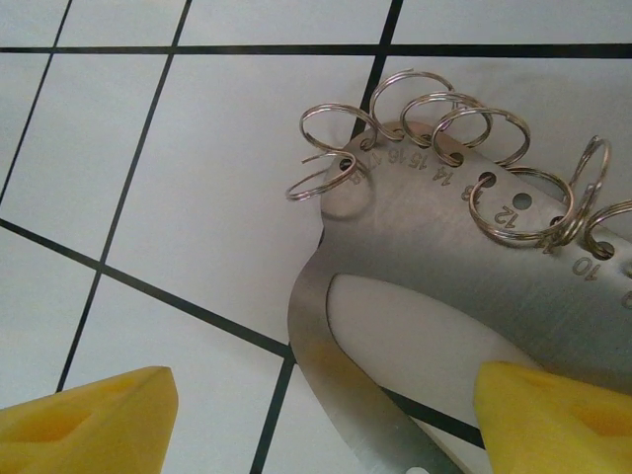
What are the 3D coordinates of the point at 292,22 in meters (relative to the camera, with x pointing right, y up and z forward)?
(-0.009, 0.081, 0.144)

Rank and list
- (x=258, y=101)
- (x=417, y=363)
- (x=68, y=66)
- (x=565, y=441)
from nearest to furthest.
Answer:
(x=565, y=441), (x=417, y=363), (x=258, y=101), (x=68, y=66)

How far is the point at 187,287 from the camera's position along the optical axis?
143mm

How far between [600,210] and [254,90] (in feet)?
0.384

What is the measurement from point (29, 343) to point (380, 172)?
7.01 inches

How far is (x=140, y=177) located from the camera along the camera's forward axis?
0.544 feet

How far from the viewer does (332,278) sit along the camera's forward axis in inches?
4.66

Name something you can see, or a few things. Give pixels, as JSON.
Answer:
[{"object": "keyring", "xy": [520, 236]}]

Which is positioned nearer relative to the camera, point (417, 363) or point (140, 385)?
point (140, 385)

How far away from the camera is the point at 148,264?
15.4 cm

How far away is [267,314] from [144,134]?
102 millimetres

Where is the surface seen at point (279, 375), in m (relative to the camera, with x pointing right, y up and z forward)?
(-0.011, -0.041, 0.120)

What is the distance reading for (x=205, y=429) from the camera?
128 mm

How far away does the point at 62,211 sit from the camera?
18.6cm

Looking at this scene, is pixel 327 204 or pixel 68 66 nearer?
pixel 327 204

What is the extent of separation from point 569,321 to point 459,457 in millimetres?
42

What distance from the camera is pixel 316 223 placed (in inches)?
4.89

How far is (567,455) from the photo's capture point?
0.060m
